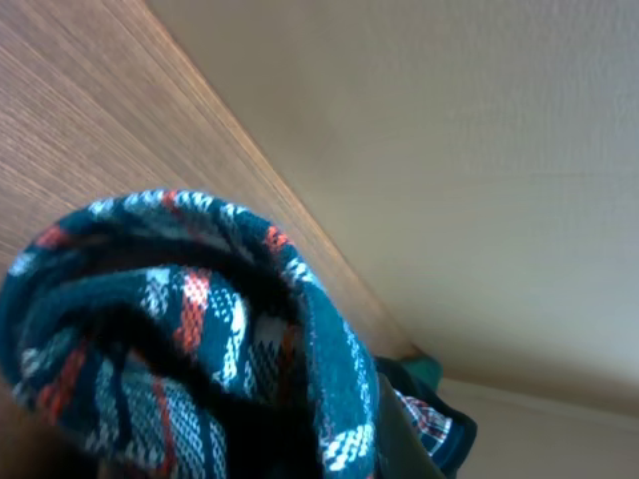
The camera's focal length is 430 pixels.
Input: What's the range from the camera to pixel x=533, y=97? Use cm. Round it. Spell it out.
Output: Thirty-one centimetres.
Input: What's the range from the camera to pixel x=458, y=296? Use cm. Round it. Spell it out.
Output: Sixty-three centimetres.
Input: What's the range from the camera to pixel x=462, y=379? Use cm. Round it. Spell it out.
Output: One hundred centimetres.
